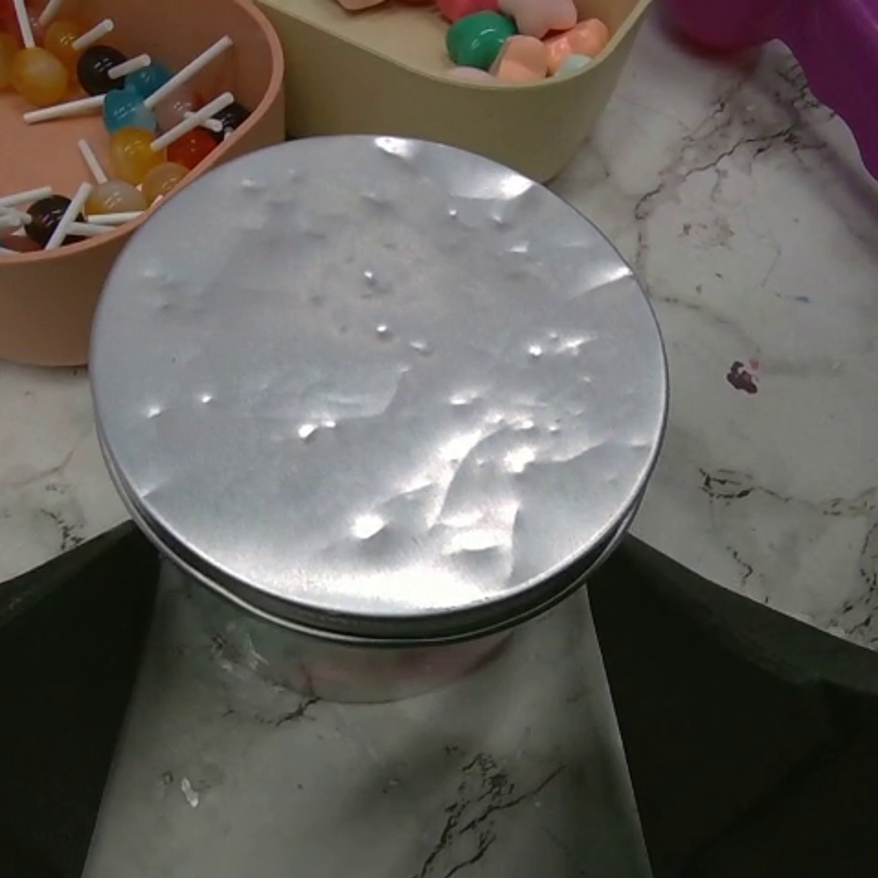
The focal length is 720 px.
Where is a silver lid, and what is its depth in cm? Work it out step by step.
Pixel: (379, 366)
Endpoints: (94, 387), (665, 387)
Span in pixels = 665 - 94 = 571 px
Physical span ≈ 7.9 cm
Depth = focal length · physical span / span in pixels = 720 · 7.9 / 571 = 10.0 cm
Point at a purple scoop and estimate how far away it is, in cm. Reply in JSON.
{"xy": [864, 56], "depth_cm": 20.6}
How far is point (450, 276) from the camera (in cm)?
11.0
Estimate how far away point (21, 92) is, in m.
0.201
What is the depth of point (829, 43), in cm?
21.2
